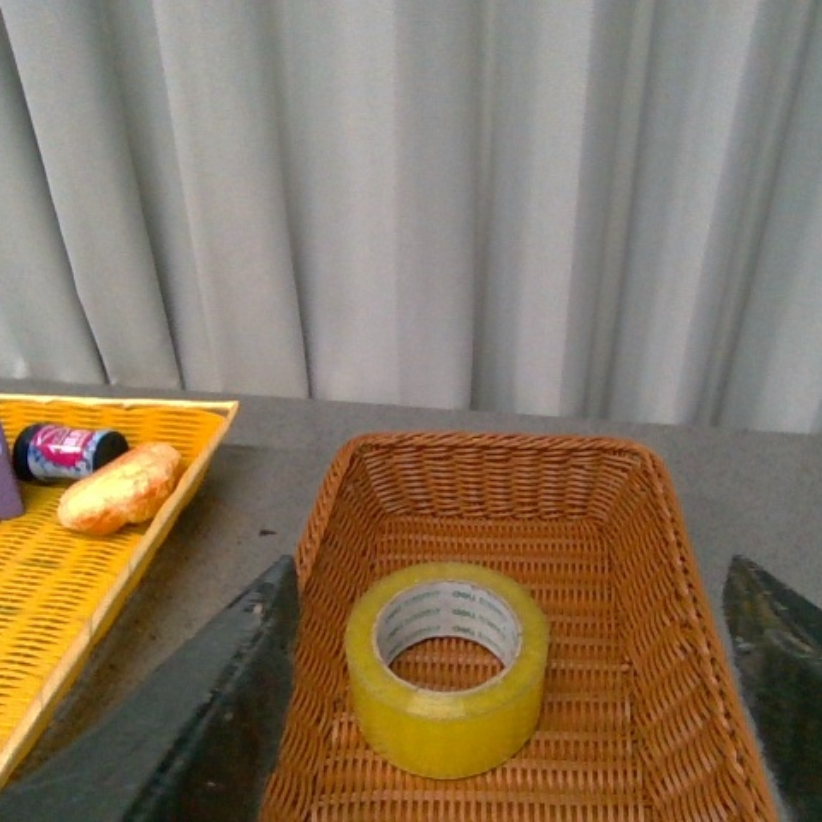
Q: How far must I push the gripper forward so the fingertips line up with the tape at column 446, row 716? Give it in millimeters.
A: 137 mm
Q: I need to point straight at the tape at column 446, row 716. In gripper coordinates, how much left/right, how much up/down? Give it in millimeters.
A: left: 7 mm, then down: 220 mm
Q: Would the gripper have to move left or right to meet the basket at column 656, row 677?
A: right
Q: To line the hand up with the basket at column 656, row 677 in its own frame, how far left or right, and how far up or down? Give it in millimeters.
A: right: 111 mm, then down: 246 mm
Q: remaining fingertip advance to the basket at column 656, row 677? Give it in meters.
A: 0.182 m
